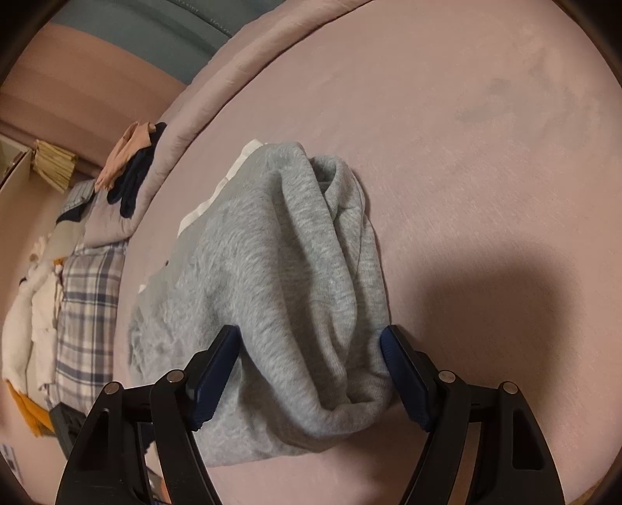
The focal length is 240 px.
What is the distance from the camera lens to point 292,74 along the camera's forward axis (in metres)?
0.29

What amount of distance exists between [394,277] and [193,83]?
1.19 metres

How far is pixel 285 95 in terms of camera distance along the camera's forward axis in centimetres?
26.7

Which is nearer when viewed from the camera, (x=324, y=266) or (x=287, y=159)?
(x=324, y=266)

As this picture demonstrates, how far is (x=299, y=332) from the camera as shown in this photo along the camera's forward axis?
0.10m

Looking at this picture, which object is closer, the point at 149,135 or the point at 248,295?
the point at 248,295

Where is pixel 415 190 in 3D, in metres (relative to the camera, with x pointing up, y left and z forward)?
(0.041, -0.057, 0.118)

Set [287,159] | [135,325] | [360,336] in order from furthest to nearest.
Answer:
[135,325] → [287,159] → [360,336]

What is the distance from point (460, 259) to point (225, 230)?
127 millimetres

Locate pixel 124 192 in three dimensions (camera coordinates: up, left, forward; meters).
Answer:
(0.245, 0.621, 0.589)

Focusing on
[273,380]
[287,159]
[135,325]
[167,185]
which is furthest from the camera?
[167,185]

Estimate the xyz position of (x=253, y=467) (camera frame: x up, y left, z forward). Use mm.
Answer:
(-148, 42, 125)

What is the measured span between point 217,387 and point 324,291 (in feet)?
0.21

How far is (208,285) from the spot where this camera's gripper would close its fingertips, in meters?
0.07

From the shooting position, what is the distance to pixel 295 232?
123mm

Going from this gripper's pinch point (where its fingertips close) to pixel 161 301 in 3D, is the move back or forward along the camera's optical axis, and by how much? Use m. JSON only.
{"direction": "forward", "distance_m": 0.073}

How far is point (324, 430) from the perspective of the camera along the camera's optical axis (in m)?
0.08

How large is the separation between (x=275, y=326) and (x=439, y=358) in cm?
7.2

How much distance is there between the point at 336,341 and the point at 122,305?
779 mm

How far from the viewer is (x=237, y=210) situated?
13.3 cm

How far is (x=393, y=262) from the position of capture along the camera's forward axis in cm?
11.5

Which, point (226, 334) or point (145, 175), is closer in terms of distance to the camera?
point (226, 334)

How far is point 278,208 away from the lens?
128mm

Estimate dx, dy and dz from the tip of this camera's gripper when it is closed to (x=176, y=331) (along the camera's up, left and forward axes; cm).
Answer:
(-1.8, 11.4, 4.3)

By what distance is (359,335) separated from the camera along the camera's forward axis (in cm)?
10.7

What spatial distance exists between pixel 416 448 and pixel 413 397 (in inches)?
1.50

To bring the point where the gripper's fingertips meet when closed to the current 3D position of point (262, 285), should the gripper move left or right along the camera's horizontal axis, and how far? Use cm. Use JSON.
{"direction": "left", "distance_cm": 2.2}
